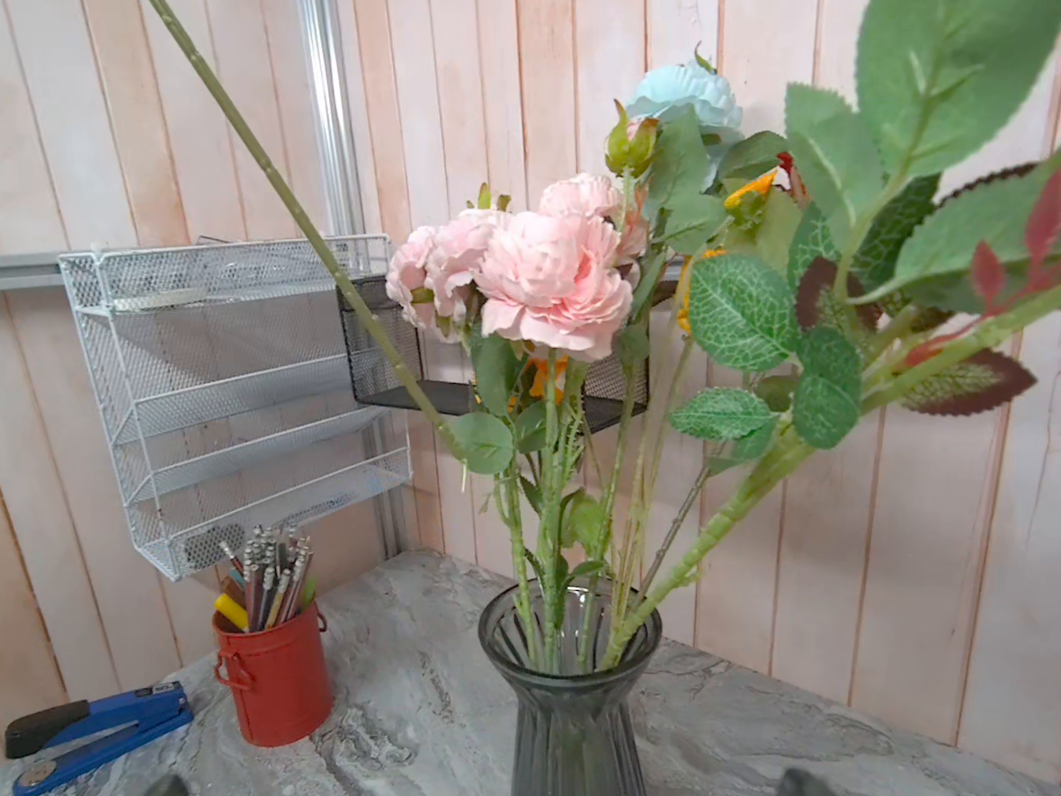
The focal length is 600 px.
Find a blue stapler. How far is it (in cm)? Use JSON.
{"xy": [135, 717], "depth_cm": 59.9}
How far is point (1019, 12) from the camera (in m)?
0.107
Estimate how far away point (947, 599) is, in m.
0.482
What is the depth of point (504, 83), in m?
0.627
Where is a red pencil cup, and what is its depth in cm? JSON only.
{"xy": [272, 668], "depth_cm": 56.2}
